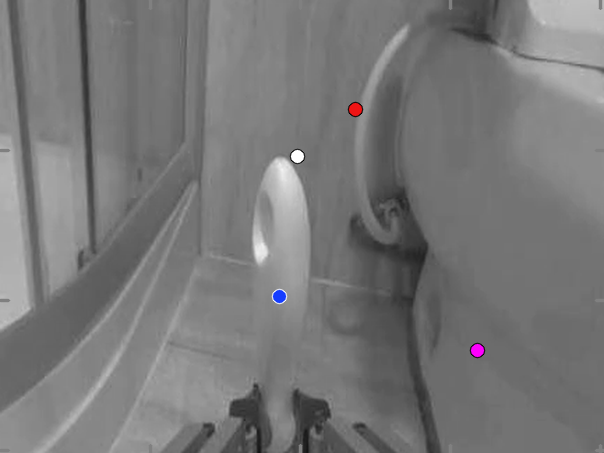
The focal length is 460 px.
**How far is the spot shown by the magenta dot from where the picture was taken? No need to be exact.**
Approx. 56 cm

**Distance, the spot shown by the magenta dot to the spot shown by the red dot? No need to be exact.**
Approx. 42 cm

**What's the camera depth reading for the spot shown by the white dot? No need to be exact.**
Approx. 88 cm

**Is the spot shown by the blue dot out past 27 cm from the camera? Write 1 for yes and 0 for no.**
0

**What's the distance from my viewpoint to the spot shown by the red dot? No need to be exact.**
Approx. 86 cm

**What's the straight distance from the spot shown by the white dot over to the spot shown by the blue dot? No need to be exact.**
Approx. 72 cm

